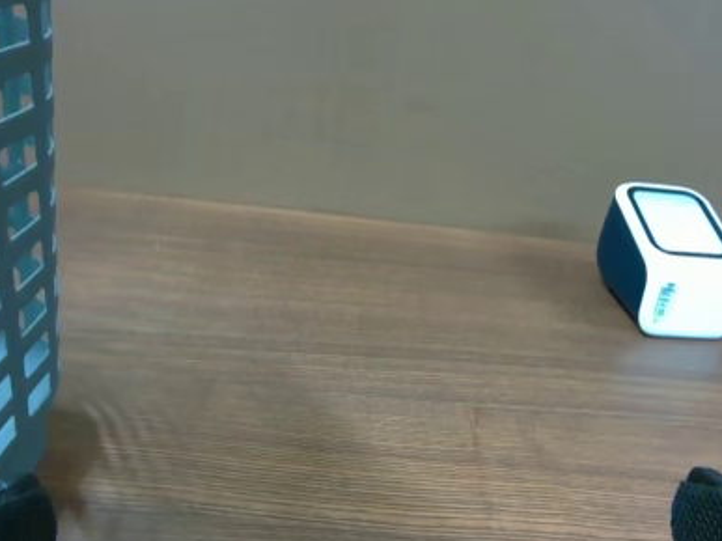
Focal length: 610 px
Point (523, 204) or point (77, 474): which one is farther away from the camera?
point (523, 204)

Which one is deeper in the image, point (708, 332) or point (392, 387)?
point (708, 332)

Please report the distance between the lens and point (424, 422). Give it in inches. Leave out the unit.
14.4

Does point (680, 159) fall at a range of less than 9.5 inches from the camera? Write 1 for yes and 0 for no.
0

